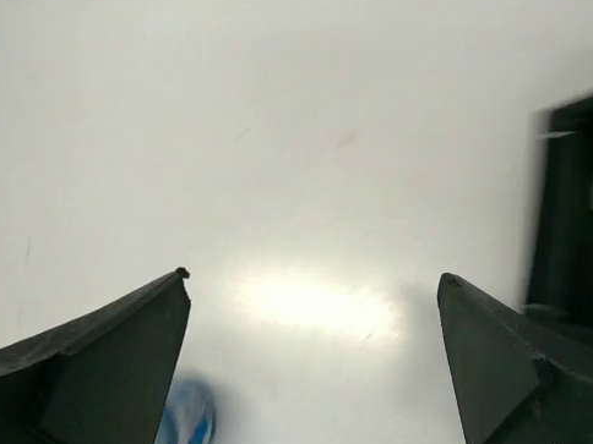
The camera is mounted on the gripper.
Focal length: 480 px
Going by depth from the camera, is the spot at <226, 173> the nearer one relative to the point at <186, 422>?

no

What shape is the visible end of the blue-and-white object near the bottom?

Rounded

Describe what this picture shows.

Two dark gripper fingers reach over a pale, shiny surface, with a blue-and-white object partly in view near the bottom and a blurry black object at the right edge.

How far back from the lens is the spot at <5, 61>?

19.4 inches

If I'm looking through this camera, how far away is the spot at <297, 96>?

13.8 inches

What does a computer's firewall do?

Blocks unwanted network traffic

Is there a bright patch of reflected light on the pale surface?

Yes, there is a bright glare on it.

